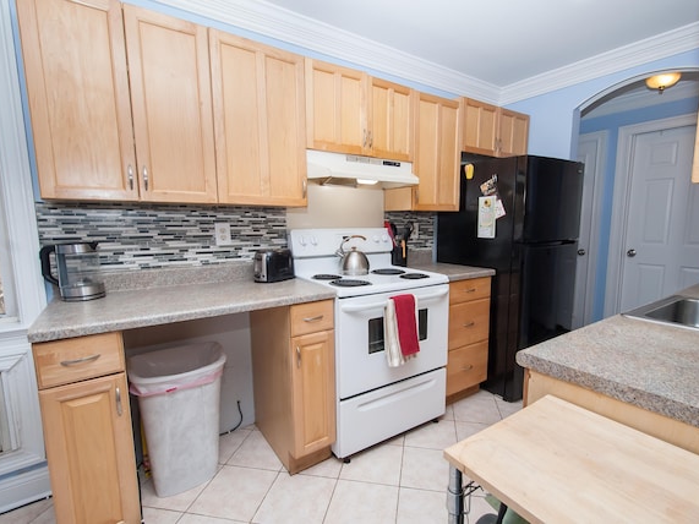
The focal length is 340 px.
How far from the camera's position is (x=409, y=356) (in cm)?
181

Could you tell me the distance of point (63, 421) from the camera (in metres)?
1.17

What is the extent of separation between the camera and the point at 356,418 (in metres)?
1.75

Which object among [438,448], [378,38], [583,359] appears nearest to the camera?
[583,359]

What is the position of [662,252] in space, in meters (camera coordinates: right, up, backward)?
(2.87, 0.08, -3.01)

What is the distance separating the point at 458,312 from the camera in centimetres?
219

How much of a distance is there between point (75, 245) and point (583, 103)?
3306 mm

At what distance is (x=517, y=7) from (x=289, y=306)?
2022mm

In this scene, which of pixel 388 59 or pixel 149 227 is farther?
pixel 388 59

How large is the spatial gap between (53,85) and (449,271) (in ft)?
7.15

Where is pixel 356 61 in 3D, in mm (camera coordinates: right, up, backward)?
(54, 1340, -2277)

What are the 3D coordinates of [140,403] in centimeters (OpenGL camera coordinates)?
(-90, -61, -151)

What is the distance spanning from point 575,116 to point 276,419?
303 cm

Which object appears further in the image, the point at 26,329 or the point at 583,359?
the point at 26,329

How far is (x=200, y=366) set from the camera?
6.03 ft

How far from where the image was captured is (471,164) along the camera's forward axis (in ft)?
7.95

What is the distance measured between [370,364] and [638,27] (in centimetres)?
259

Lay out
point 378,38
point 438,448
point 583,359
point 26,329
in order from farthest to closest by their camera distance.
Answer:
point 378,38
point 438,448
point 26,329
point 583,359

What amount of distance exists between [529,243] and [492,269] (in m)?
0.29

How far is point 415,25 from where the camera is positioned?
2037mm

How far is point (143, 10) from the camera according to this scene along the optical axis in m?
1.45

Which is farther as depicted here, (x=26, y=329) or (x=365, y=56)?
(x=365, y=56)

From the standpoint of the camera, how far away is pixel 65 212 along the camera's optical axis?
160 centimetres
